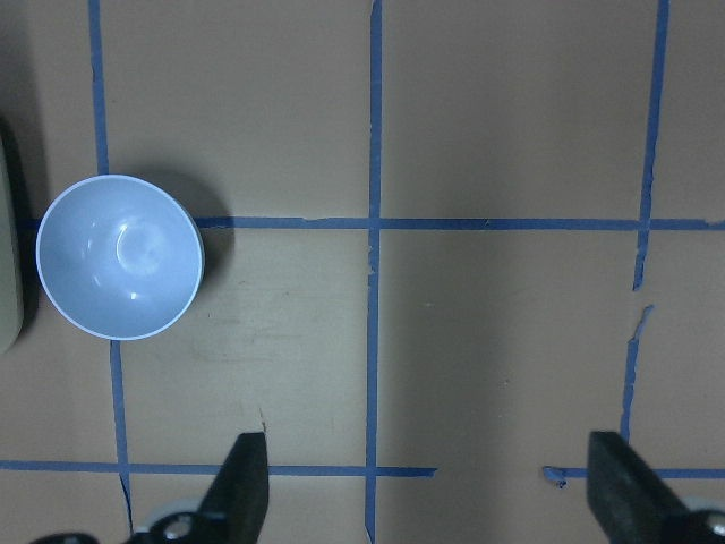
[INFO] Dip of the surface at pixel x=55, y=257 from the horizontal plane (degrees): 61
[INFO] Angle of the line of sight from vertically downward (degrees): 9
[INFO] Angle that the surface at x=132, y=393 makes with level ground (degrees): 0
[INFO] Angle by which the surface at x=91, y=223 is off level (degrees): 54
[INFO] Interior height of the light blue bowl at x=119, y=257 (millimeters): 51
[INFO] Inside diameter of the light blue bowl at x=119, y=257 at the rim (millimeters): 129
